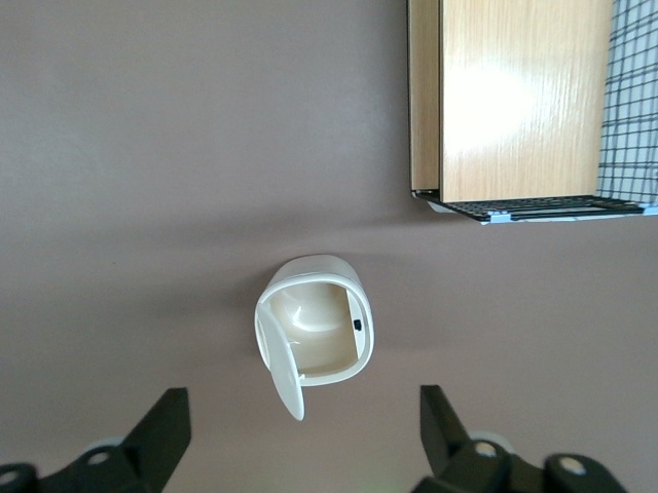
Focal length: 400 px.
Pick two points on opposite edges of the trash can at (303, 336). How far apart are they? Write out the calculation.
Real size ≈ 13.8 cm
Edge pixels: (261, 356), (369, 306)
Size in the image = √((369 - 261)² + (356 - 306)²) = 119 px
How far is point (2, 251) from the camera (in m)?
0.56
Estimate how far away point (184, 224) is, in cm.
56.0
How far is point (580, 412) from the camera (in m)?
0.63
